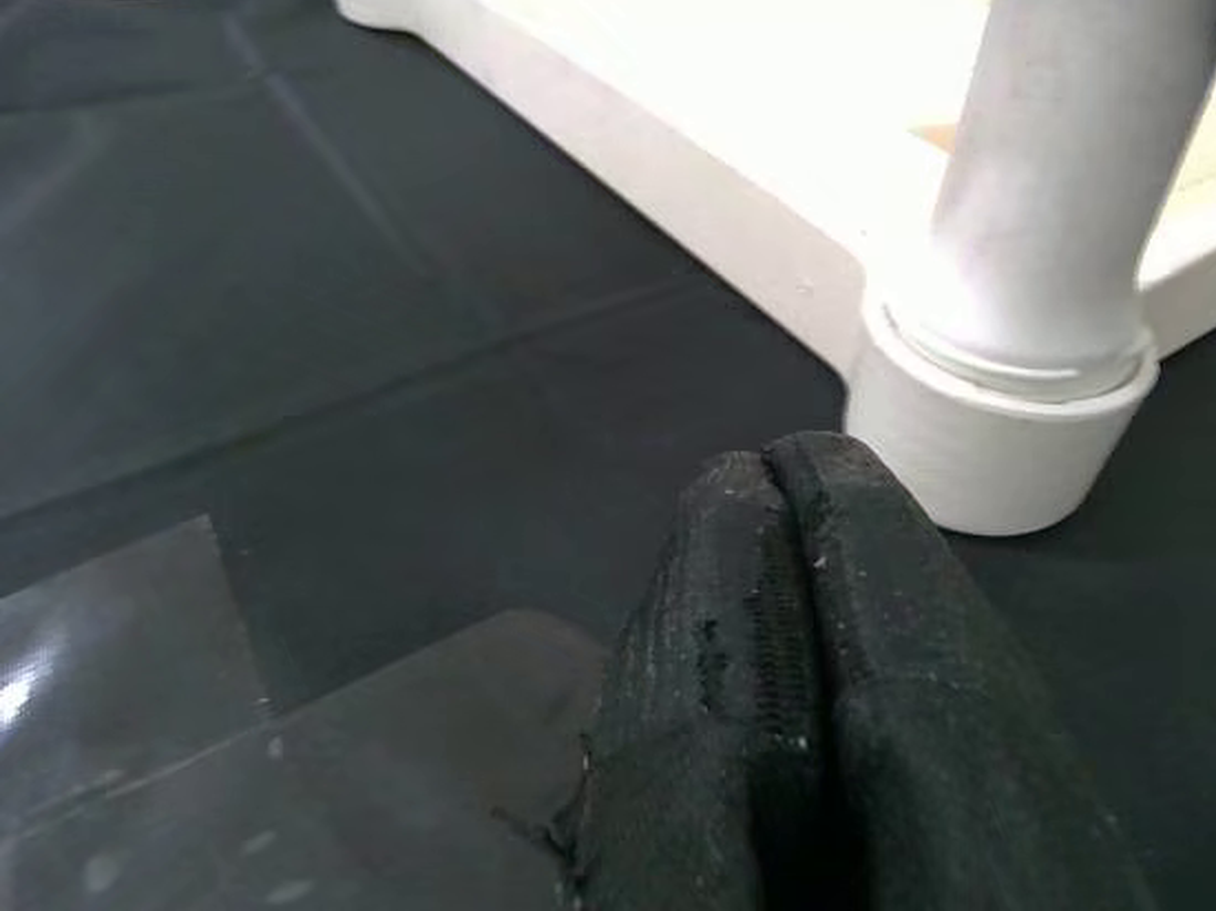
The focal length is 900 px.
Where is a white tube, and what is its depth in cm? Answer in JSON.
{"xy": [1102, 43], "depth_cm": 12.0}
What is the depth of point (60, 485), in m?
0.178
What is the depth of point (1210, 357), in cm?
23.1
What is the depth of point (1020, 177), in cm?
13.8
